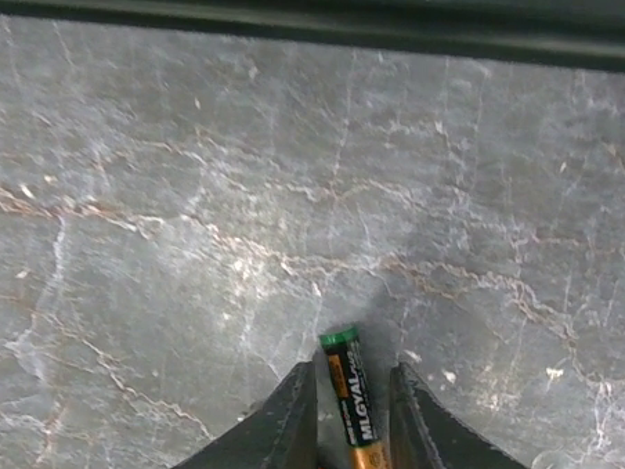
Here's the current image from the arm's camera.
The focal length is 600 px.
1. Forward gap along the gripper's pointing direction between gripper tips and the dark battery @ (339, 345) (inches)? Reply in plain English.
The gripper's remaining advance to be level with the dark battery @ (339, 345) is 0.2 in.
